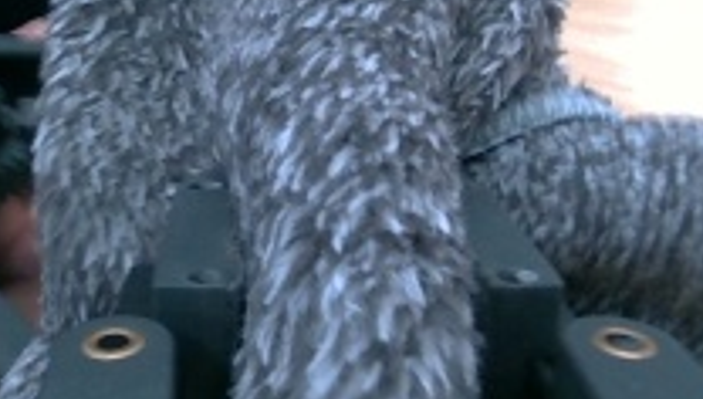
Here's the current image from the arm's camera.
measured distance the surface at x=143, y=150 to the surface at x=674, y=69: 36.4 centimeters
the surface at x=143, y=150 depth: 9.4 centimeters
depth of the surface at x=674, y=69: 39.7 centimeters
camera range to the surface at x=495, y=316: 7.7 centimeters
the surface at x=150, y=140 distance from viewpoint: 9.5 centimeters
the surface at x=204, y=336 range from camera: 7.2 centimeters
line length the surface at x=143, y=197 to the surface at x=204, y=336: 2.9 centimeters
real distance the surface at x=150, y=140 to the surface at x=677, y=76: 35.6 centimeters
